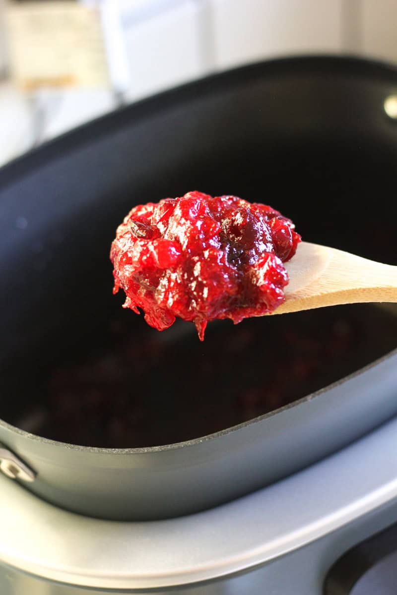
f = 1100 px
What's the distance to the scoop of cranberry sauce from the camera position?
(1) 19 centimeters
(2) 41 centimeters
2
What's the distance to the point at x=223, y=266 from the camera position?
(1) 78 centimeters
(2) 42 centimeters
2
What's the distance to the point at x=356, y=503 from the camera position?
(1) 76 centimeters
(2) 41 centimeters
2
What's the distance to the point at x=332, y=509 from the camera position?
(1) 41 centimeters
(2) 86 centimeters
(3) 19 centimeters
1
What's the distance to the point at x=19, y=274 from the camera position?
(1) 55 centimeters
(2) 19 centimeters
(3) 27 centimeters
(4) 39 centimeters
1
